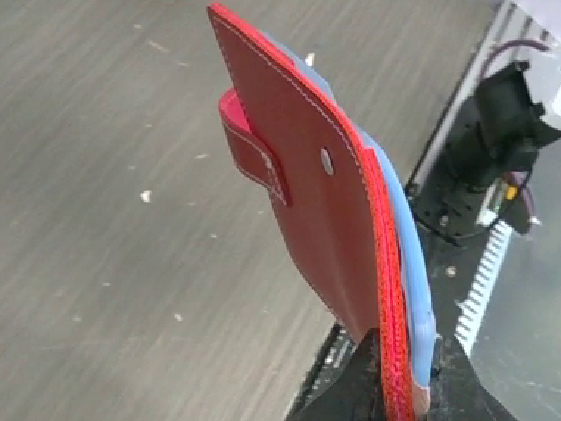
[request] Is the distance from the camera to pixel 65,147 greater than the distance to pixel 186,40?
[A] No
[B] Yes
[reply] [A]
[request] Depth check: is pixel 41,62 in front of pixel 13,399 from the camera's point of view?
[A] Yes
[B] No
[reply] [B]
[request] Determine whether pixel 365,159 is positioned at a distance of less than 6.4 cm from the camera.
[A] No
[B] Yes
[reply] [A]
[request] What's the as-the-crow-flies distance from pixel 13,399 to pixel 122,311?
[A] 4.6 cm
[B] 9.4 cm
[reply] [B]
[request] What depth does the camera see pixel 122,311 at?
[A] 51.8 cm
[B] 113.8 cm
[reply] [A]
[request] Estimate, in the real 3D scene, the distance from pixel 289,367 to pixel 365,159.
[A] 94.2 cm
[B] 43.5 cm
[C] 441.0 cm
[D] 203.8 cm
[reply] [B]
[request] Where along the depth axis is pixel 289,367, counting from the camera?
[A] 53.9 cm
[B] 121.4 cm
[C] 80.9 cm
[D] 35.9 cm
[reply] [A]
